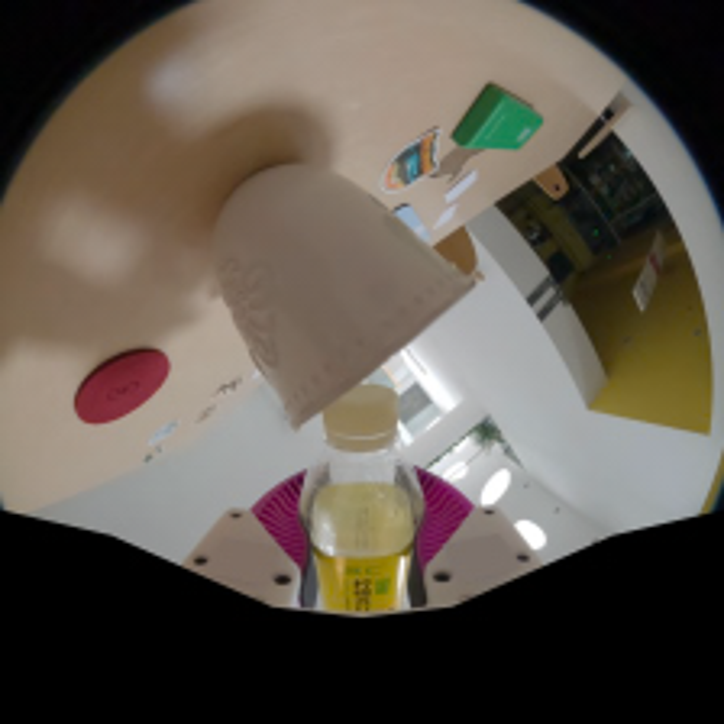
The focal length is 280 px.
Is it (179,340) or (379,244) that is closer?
(379,244)

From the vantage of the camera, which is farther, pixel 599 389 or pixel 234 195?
pixel 599 389

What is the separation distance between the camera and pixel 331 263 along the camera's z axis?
0.279 feet

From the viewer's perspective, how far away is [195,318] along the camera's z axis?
0.590 ft

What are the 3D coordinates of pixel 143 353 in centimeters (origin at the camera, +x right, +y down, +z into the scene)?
(-15.2, -0.5, 15.2)

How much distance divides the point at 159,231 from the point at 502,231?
3940mm

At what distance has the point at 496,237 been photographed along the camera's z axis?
3105 millimetres

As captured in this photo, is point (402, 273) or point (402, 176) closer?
point (402, 273)

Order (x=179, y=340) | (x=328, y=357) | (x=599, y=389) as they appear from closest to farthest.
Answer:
(x=328, y=357) → (x=179, y=340) → (x=599, y=389)

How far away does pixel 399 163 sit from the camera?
0.179 metres

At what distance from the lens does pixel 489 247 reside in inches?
122.35

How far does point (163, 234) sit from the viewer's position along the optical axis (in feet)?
0.309

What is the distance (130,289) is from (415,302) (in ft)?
0.445

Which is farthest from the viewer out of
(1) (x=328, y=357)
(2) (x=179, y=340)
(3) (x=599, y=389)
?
(3) (x=599, y=389)

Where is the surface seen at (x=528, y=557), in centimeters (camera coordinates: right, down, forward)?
(5.5, 6.6, 6.3)

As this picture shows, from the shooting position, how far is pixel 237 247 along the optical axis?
0.316 ft

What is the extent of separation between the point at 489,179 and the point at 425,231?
5.99 inches

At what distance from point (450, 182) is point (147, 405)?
1.375ft

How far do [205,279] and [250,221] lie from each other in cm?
8.0

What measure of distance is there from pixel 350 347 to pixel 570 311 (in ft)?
13.422

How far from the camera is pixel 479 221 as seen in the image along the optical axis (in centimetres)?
312.1

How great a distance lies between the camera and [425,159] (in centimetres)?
19.6

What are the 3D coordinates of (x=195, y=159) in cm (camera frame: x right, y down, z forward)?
(-6.5, -7.8, 7.3)
